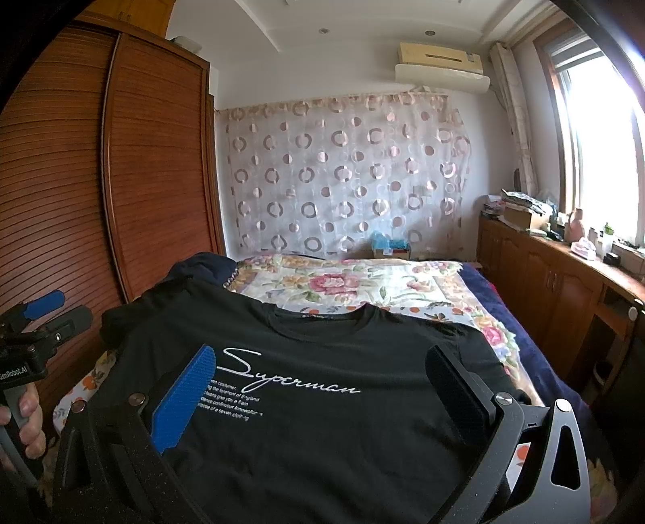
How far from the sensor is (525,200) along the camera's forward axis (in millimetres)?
1209

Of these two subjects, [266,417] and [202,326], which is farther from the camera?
[202,326]

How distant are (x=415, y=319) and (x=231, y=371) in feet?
1.055

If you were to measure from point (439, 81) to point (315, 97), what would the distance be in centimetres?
108.8

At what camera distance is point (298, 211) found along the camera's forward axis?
2115mm

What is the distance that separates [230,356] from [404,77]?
7.416ft

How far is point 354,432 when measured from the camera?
0.229 meters

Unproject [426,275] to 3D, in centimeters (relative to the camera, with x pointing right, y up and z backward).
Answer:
(55.5, -0.1, -124.4)

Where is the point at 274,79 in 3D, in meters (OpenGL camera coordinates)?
(-0.425, 1.778, -1.737)

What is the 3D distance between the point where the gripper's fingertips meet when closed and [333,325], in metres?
0.310

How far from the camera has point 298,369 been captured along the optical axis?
32.9cm

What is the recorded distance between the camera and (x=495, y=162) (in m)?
1.679

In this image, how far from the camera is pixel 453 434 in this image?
7.97 inches

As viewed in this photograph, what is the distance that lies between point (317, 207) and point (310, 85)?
1.139m

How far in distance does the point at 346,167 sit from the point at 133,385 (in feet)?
6.677

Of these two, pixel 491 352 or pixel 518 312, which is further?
pixel 518 312

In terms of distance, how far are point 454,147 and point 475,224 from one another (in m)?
0.705

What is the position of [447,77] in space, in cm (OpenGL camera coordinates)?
(103.8, 162.7, -137.7)

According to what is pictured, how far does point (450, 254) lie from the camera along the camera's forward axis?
6.659ft

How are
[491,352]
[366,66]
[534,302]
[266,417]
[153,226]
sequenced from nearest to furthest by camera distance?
[266,417] < [491,352] < [153,226] < [534,302] < [366,66]

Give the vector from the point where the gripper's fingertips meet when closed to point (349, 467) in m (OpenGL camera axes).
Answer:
(0.025, -0.147, -0.057)

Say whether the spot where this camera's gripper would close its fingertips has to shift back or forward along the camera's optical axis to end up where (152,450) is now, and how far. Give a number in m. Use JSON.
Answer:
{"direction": "back", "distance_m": 0.087}

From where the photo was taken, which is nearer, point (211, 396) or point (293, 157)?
point (211, 396)

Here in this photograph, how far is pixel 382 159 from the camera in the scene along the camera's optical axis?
1.866 metres

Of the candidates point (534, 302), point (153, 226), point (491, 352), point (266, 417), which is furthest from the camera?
point (534, 302)

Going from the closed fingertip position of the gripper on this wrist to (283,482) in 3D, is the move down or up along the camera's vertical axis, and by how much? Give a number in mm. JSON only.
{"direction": "down", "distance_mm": 157}

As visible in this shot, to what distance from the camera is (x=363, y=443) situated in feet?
0.703
